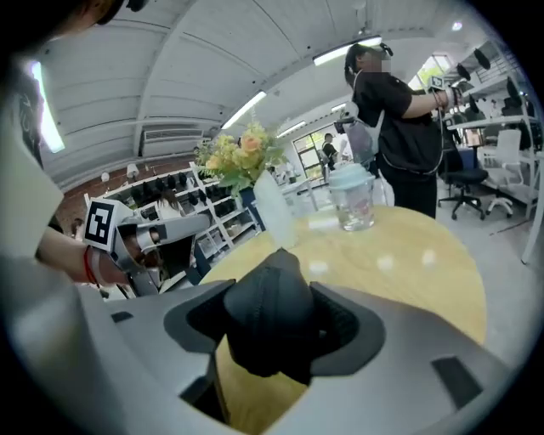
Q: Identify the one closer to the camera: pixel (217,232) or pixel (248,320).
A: That's pixel (248,320).
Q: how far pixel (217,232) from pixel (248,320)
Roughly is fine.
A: roughly 120 inches
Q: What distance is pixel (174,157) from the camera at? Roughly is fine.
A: 102 inches or so.
